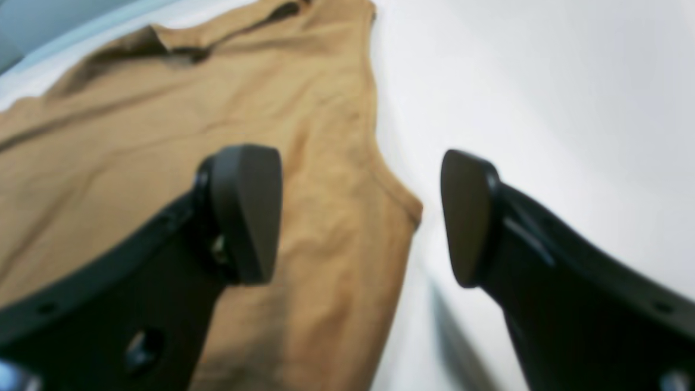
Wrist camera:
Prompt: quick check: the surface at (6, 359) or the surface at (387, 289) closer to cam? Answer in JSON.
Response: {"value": "surface at (6, 359)"}

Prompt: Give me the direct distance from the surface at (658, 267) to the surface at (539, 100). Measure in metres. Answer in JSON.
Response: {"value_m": 0.101}

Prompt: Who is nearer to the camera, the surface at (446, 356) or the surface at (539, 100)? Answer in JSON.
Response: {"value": "surface at (446, 356)"}

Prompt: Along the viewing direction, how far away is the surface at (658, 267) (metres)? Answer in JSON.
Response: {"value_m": 0.115}

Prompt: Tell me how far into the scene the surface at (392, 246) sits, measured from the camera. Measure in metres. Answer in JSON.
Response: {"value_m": 0.152}

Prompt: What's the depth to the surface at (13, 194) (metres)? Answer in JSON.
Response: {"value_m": 0.295}

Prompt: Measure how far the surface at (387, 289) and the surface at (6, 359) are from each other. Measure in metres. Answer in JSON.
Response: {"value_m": 0.117}

